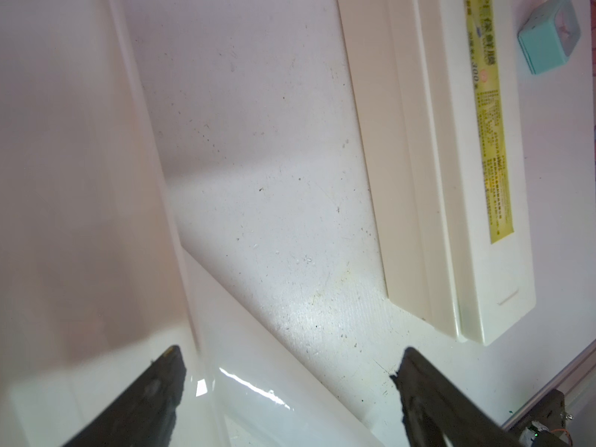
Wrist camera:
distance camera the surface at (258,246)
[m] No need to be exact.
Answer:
0.20 m.
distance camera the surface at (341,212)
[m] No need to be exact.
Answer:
0.23 m.
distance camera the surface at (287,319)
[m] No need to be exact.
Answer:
0.22 m.
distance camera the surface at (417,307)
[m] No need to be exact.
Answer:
0.23 m.
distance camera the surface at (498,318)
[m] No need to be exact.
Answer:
0.19 m.
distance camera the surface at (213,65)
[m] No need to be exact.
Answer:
0.18 m.
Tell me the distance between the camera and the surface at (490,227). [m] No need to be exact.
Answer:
0.18 m.
